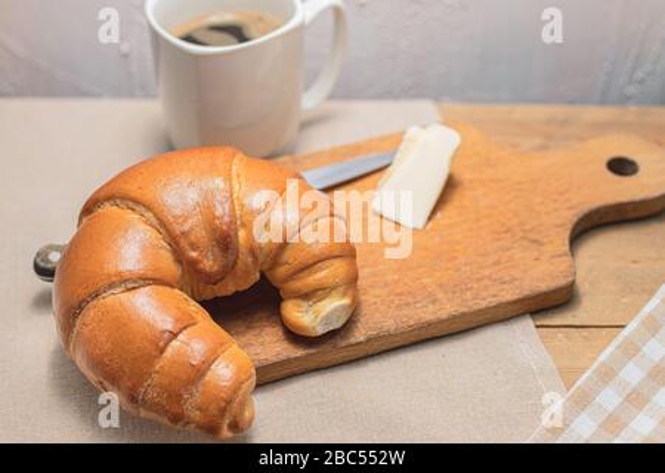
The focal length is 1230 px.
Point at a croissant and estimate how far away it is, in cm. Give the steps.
Position in the image: (189, 263)
Edge pixels: (80, 367), (311, 189)
Span in pixels = sqrt((311 - 80)**2 + (367 - 189)**2) = 292 px
Real span ~ 14.1 cm
Distance = focal length * real span / span in pixels = 1230 * 14.1 / 292 = 59.4 cm
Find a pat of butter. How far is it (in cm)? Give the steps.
Position in the image: (417, 175)
Edge pixels: (393, 220), (444, 126)
Span in pixels = sqrt((444 - 393)**2 + (220 - 126)**2) = 107 px
Real span ~ 6.1 cm
Distance = focal length * real span / span in pixels = 1230 * 6.1 / 107 = 70.1 cm
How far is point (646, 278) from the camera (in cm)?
69.3
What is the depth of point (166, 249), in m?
0.604
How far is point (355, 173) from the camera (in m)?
0.717
